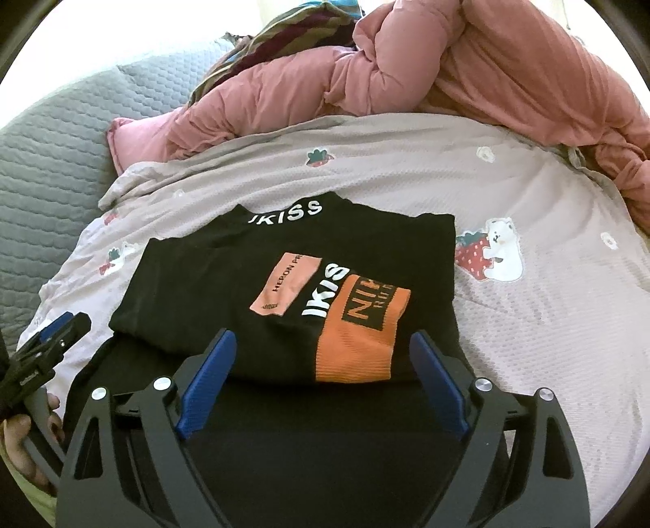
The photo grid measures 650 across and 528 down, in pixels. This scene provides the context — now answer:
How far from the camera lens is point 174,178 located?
0.507 meters

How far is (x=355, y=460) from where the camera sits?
10.9 cm

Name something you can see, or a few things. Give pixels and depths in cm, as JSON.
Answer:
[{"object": "orange panel", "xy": [358, 329], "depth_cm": 17.1}]

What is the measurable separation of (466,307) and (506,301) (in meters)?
0.041

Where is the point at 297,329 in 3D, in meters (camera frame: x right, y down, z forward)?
(-0.018, 0.045, 0.174)

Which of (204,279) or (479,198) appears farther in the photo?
(479,198)

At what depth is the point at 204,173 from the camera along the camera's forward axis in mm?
469

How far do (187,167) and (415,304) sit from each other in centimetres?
58.8

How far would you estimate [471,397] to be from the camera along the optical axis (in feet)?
0.213

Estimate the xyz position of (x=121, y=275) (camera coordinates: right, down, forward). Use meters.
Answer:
(-0.329, 0.015, 0.309)

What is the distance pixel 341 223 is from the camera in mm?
271

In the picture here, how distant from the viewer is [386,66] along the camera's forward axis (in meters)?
0.334

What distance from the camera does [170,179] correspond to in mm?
508

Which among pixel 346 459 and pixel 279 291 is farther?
pixel 279 291

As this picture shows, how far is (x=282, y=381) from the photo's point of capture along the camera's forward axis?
0.498 feet

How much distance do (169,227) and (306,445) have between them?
0.390 metres

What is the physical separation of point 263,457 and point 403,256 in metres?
0.194

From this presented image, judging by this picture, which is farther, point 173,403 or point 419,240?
point 419,240
